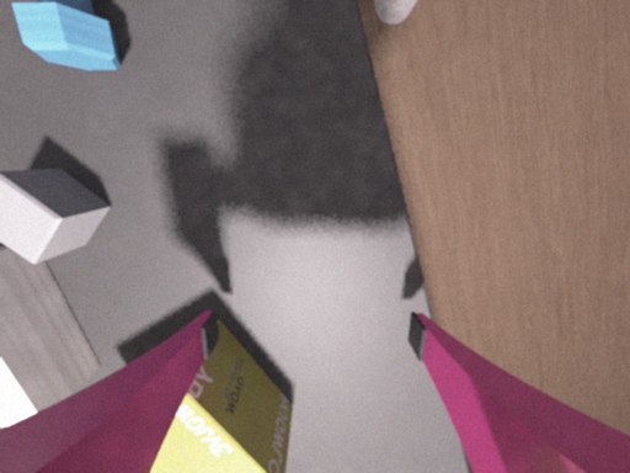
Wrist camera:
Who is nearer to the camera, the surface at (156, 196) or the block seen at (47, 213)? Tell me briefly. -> It's the block seen at (47, 213).
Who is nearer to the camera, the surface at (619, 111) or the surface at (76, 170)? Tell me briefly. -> It's the surface at (76, 170).
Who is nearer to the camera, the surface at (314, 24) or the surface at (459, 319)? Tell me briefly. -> It's the surface at (314, 24).
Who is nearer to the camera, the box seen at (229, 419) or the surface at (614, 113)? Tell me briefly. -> It's the box seen at (229, 419).
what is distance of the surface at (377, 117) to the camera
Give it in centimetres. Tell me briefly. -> Depth: 11.3 cm.
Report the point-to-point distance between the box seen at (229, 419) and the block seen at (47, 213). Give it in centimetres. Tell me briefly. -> The distance is about 11.5 cm.
